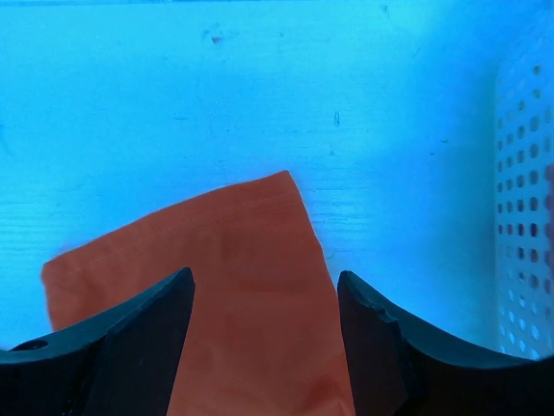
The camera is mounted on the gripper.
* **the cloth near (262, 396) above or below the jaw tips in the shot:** below
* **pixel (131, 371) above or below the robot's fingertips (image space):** below
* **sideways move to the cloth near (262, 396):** 4 millimetres to the left
